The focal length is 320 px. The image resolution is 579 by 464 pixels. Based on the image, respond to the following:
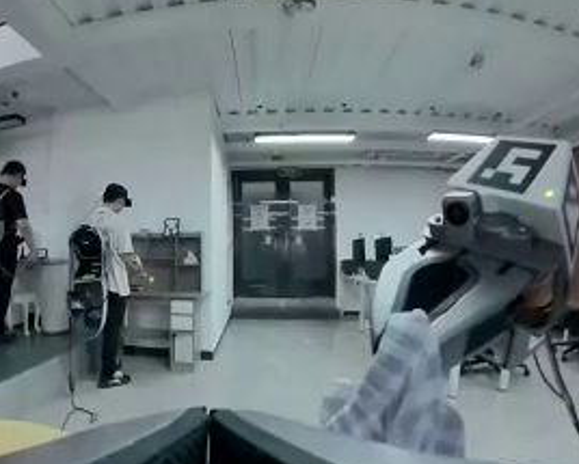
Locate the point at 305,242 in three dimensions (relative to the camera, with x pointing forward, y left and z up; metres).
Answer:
(4.851, -0.242, -0.156)

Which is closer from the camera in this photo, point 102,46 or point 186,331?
point 102,46

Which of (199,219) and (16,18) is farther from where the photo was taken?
(199,219)

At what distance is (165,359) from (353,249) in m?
3.09

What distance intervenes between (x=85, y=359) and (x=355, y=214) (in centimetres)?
405.1

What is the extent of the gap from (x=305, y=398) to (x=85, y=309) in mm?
1905

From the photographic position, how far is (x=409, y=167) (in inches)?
203.57

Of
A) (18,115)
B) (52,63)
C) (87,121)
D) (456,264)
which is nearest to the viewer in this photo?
(456,264)

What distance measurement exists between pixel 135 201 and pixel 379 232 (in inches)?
138.47

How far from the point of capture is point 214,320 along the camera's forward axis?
339.3 cm

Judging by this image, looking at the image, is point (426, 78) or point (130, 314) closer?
point (130, 314)

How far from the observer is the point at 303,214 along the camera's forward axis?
487.1 cm

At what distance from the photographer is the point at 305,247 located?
4847 mm

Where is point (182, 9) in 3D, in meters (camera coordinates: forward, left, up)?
(2.038, 0.691, 1.644)

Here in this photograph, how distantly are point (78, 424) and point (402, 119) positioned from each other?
15.484 feet

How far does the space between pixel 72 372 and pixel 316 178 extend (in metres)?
4.07

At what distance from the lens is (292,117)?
4.14 metres

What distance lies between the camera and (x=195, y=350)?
2.89 m

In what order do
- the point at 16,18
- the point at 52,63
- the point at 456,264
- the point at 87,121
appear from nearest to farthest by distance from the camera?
the point at 456,264, the point at 16,18, the point at 52,63, the point at 87,121

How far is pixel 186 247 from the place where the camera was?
3.12m

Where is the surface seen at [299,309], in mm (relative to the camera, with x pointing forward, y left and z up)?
(4861, -167, -1158)

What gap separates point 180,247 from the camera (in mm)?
3109

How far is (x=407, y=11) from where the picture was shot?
7.204ft
